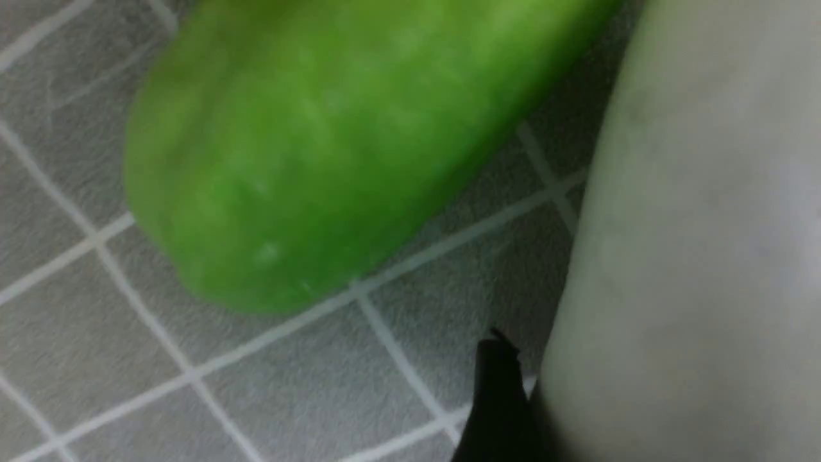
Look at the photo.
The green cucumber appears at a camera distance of 9cm.
